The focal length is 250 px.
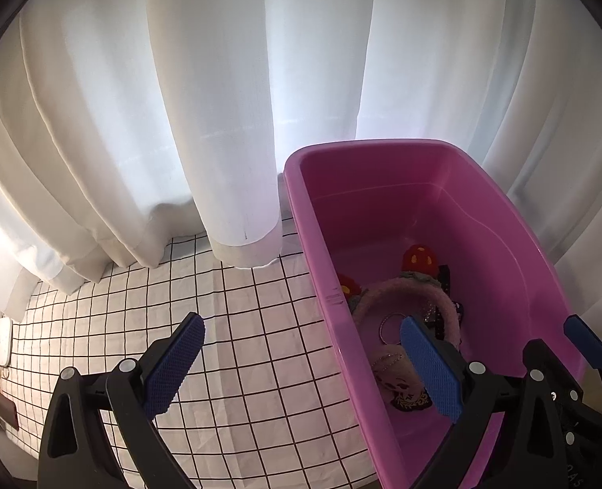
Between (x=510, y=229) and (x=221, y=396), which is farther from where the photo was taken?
(x=221, y=396)

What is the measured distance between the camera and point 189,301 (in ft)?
1.14

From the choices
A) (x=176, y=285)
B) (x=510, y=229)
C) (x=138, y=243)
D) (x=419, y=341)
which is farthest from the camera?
(x=176, y=285)

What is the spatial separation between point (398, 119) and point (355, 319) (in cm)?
27.8

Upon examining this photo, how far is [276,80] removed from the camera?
0.796 ft

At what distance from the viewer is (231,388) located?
274 mm

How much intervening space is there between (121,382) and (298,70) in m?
0.30

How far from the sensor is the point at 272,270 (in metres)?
0.38

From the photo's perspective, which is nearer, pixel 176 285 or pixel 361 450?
pixel 361 450

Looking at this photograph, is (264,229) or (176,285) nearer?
(264,229)

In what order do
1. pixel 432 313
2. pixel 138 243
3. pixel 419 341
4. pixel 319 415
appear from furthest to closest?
pixel 138 243 > pixel 432 313 > pixel 319 415 > pixel 419 341

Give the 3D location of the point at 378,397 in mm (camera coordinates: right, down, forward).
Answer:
(44, 87, 115)

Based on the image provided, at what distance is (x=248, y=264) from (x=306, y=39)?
315mm

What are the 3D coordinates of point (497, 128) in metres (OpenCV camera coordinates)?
(0.346, -0.207, 0.292)

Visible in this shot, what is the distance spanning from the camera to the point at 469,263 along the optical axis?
0.953ft

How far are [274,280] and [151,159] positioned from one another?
25.8 cm

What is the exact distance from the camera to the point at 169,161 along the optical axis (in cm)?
29.6

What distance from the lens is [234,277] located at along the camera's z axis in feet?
1.22

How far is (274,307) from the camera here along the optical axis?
346 mm

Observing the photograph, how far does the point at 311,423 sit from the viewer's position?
0.25m

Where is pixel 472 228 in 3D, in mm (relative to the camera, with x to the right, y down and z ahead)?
(234, -22, 276)

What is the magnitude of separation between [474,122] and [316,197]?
0.906 ft

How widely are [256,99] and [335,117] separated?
9.8 centimetres
